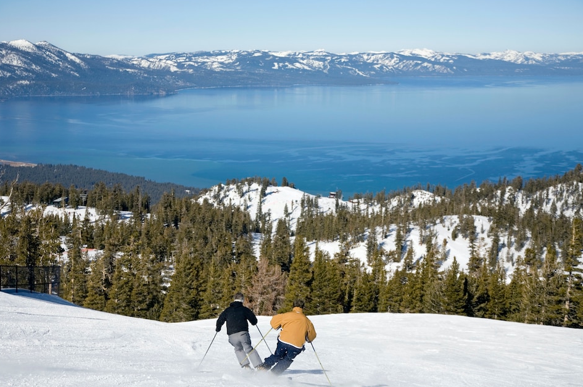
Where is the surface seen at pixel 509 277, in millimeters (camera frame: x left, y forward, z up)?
(-31291, 73615, -12032)

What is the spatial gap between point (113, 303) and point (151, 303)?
460 cm

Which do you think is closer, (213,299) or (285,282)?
(213,299)

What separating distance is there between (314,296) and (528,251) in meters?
37.5

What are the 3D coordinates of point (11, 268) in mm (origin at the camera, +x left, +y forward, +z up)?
(13572, 24704, -3650)

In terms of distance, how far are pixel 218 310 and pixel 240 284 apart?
3.42 m

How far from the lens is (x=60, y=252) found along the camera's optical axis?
56234 millimetres

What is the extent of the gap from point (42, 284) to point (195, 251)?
154ft

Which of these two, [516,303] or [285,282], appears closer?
[516,303]

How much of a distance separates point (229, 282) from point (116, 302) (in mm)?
9083

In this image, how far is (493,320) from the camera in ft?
84.6

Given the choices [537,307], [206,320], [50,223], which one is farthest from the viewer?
[50,223]

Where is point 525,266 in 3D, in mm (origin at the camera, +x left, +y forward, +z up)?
(-27679, 60838, -8699)

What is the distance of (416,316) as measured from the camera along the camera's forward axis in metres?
25.8

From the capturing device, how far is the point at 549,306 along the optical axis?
35228 millimetres

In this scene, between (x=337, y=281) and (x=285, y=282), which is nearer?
(x=337, y=281)

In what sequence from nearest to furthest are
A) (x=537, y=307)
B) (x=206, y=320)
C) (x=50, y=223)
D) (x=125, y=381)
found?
1. (x=125, y=381)
2. (x=206, y=320)
3. (x=537, y=307)
4. (x=50, y=223)

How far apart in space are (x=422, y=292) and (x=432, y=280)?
2207mm

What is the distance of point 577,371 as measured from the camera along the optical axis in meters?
15.0

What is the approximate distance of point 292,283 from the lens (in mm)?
42653

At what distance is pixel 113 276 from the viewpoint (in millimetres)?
46369

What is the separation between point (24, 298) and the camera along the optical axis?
19387 mm

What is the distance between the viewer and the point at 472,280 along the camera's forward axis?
1715 inches
